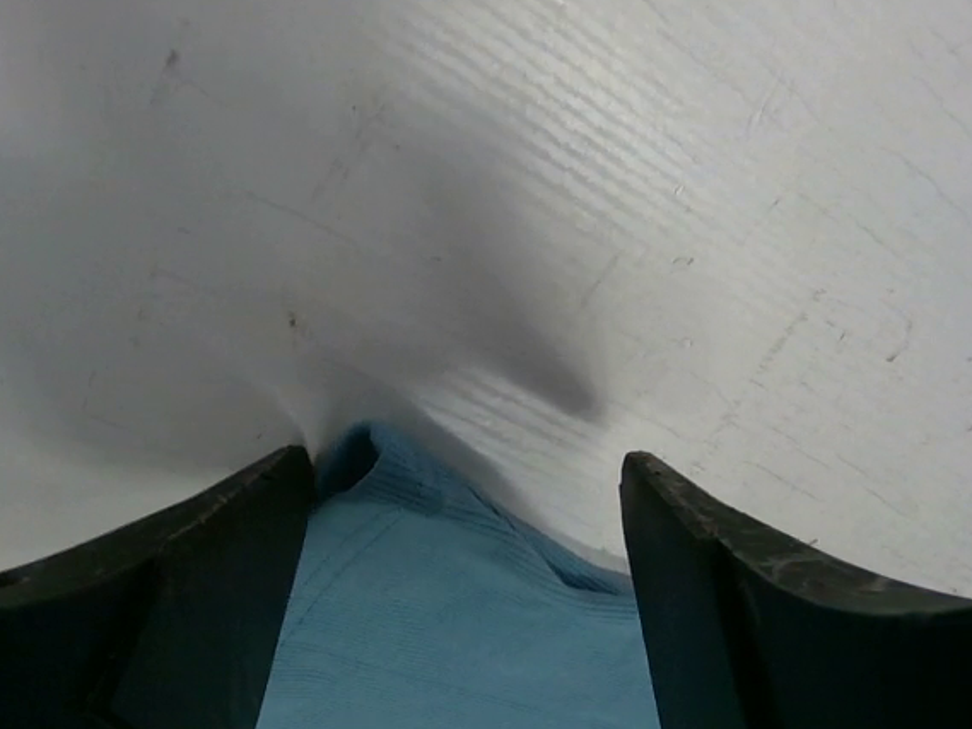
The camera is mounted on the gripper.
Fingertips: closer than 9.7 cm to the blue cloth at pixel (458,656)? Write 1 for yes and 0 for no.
1
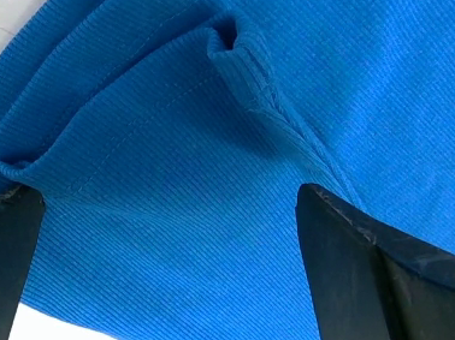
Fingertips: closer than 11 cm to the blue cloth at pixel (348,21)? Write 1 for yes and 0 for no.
1
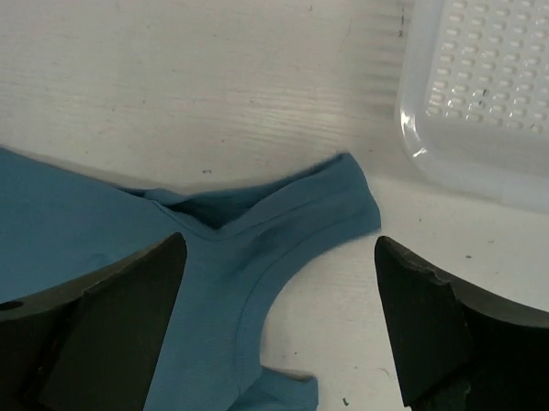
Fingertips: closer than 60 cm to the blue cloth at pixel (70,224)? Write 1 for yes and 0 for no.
1
